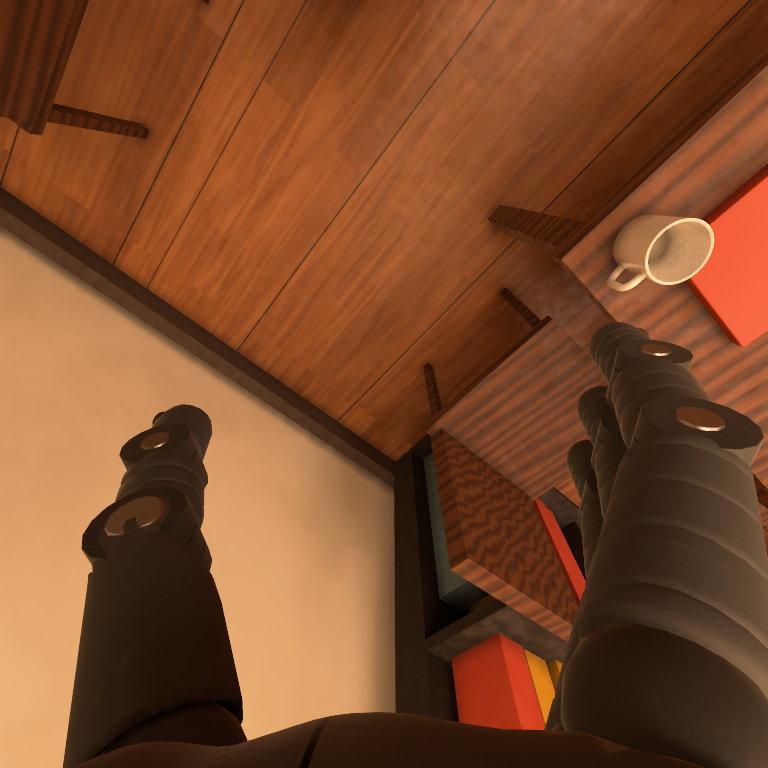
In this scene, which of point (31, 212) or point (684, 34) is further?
point (31, 212)

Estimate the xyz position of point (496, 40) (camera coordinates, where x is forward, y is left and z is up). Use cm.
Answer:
(105.1, -31.7, 96.9)

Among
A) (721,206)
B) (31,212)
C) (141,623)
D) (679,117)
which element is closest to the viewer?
(141,623)

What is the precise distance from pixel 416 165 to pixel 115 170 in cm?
98.6

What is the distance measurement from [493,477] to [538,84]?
1.177 m

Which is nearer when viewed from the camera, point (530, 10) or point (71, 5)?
point (71, 5)

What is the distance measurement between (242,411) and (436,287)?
87.0 cm

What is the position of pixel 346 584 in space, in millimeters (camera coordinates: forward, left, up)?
(1202, 121, -647)

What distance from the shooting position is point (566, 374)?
41.17 inches

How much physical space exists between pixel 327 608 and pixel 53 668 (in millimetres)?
627

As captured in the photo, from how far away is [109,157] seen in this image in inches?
47.45

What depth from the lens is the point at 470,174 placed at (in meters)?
1.209

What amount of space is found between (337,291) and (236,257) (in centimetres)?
37.9

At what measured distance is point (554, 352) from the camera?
3.329 feet

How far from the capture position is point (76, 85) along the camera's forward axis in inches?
44.00

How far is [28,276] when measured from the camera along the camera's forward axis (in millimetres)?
1180

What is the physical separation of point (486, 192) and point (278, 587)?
1371 millimetres

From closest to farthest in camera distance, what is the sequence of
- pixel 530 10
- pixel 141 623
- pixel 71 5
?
pixel 141 623 < pixel 71 5 < pixel 530 10

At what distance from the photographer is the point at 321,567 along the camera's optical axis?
1.181 metres

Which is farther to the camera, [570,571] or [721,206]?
[570,571]

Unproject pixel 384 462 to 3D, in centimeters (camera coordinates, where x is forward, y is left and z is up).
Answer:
(171.1, -0.2, -36.1)

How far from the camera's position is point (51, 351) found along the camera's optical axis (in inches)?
41.70

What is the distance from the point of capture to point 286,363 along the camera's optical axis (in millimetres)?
1546
